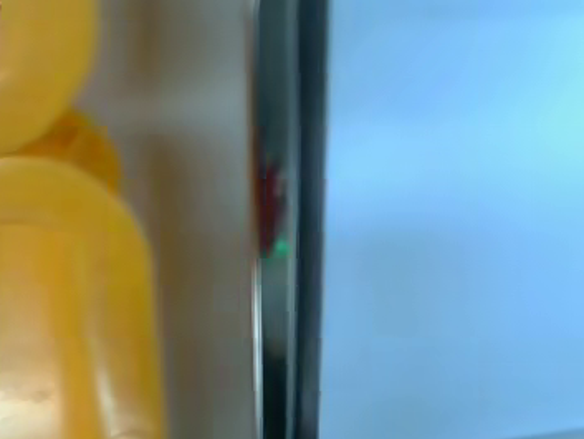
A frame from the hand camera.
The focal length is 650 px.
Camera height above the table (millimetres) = 192
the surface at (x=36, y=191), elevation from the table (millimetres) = 68
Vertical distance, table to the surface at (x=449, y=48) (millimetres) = 0
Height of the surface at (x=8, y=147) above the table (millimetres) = 67
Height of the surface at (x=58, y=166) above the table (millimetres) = 67
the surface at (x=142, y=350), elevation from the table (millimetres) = 67
